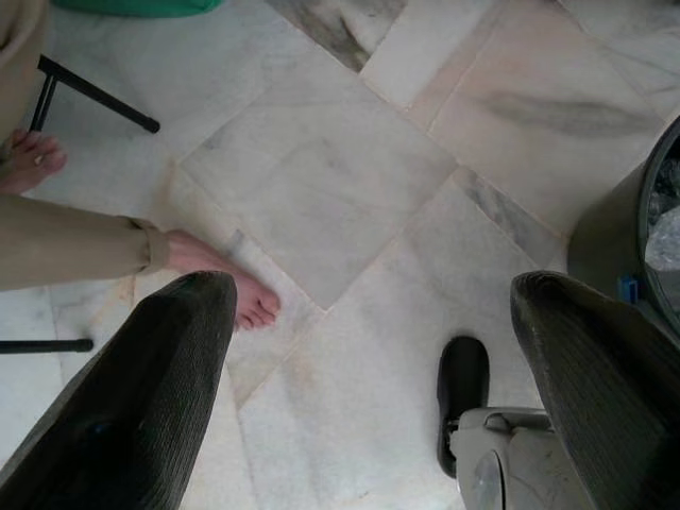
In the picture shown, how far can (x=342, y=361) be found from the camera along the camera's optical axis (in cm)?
62.9

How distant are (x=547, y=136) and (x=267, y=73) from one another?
0.463m

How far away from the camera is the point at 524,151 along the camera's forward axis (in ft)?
2.065

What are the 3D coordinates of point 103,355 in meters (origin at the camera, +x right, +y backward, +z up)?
(-0.037, -0.063, -0.015)

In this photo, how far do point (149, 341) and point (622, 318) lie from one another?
0.076 m

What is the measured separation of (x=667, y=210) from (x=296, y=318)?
1.560ft

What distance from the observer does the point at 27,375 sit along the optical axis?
715mm

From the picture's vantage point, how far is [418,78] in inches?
26.23

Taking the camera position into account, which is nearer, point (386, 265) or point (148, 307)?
point (148, 307)

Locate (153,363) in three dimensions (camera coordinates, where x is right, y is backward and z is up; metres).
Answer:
(-0.028, -0.061, -0.016)

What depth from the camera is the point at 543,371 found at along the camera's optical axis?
86 mm

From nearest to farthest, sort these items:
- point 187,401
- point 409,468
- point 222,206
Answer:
point 187,401, point 409,468, point 222,206

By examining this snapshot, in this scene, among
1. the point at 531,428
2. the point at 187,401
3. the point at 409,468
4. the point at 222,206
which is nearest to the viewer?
the point at 187,401

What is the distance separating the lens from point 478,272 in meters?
0.619

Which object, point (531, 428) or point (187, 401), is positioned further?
point (531, 428)

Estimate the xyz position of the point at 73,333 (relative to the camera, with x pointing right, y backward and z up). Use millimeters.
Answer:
(-462, -706, -133)

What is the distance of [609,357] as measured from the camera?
0.065 m

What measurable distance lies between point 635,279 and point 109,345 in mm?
386

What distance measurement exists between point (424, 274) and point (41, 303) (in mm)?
659

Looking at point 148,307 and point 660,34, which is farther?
point 660,34

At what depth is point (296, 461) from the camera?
2.031ft

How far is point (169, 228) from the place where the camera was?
0.707 metres

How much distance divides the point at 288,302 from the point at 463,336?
10.51 inches
